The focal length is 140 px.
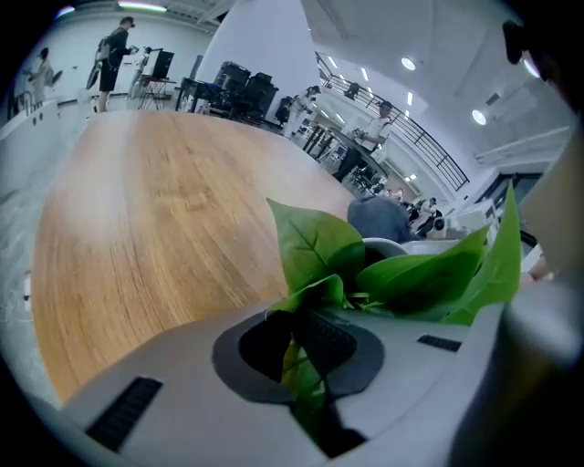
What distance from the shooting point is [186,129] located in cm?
28.0

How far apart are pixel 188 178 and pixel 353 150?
5.012 feet

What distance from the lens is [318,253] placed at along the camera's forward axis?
0.096 meters

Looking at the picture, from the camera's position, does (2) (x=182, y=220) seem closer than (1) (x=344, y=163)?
Yes

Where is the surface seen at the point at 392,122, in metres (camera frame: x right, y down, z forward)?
(3.998, -4.397, 3.867)

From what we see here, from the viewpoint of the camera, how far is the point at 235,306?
120 mm

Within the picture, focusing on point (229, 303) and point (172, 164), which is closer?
point (229, 303)

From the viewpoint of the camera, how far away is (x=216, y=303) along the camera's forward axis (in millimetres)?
112

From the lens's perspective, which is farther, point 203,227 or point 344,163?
point 344,163

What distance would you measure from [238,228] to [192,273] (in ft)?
0.276

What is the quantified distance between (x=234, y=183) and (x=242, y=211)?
2.87 inches

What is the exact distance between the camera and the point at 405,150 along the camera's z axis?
4.054 m

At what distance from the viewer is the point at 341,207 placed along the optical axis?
19.29 inches

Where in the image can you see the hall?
(118, 51)

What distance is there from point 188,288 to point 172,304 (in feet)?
0.068

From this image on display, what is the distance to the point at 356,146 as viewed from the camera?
3.431 ft

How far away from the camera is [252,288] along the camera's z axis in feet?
0.464

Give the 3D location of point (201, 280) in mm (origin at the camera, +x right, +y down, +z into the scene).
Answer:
(-89, 47, 117)
